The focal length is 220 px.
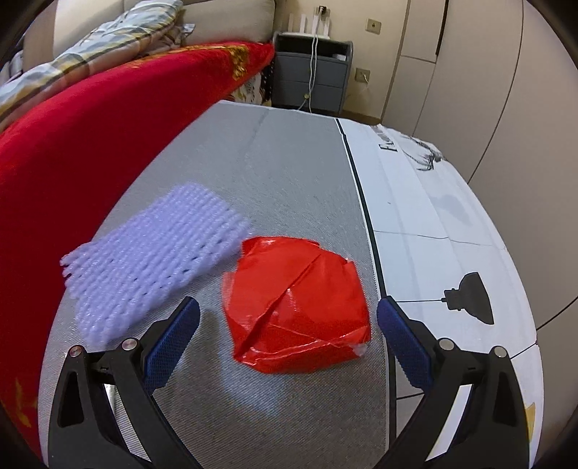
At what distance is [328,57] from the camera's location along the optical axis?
0.756m

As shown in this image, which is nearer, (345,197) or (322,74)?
(345,197)

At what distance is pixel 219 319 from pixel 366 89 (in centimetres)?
140.2

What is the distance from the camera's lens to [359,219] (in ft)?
0.608

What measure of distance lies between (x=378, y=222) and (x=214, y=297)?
0.146 meters

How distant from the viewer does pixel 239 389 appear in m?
0.093

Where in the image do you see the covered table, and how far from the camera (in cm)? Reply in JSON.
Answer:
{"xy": [296, 174], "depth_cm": 22.0}

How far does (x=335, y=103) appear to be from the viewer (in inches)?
33.44

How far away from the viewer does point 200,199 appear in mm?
161

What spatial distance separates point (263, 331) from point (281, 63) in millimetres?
987

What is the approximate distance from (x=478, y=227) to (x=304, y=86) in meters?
0.883

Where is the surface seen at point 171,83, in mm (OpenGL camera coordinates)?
(-174, 224, -237)

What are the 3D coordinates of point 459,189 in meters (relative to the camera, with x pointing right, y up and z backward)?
(0.254, 0.069, -0.258)

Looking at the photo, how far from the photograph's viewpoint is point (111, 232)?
13.4cm

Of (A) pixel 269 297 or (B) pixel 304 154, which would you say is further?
(B) pixel 304 154

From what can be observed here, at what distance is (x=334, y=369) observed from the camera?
0.105m

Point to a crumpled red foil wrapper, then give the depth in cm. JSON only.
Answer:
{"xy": [296, 305], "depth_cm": 10.0}

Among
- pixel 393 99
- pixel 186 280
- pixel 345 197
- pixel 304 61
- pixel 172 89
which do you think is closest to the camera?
pixel 186 280

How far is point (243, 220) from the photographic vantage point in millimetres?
146

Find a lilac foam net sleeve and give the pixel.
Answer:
(152, 259)
